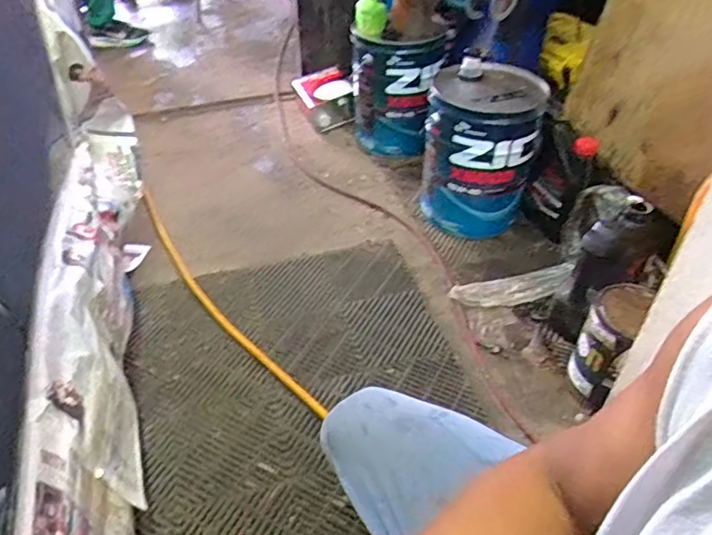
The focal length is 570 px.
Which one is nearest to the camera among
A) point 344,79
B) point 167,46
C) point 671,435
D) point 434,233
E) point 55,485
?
point 671,435

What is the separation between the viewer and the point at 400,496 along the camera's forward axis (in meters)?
0.645

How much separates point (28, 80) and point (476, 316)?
1.041 m

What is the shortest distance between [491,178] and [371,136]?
629 millimetres

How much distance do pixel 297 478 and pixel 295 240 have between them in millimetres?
713

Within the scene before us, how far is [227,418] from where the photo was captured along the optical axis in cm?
113.0

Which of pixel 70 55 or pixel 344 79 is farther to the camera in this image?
pixel 344 79

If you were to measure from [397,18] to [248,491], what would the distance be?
1474 mm

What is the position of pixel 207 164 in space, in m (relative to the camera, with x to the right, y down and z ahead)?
(-0.477, -0.330, 1.826)

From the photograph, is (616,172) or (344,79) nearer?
(616,172)

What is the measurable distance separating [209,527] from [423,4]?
147.1cm

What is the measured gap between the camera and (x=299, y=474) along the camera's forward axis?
103.8cm

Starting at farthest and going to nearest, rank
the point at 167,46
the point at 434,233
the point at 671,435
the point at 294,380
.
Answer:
the point at 167,46, the point at 434,233, the point at 294,380, the point at 671,435

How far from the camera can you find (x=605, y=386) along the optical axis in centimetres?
109.7

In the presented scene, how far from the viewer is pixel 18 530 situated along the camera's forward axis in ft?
1.862

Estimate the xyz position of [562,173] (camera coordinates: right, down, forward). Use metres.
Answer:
(0.538, -0.243, 1.475)

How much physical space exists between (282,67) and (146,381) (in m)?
1.630

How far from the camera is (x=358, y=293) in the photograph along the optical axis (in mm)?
1407

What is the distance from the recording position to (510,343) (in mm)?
1296

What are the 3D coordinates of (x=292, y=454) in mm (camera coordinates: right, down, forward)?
(-120, 353, 1073)

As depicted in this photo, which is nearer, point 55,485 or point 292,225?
point 55,485

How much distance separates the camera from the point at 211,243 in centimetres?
162.2

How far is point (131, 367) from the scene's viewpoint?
1228 mm
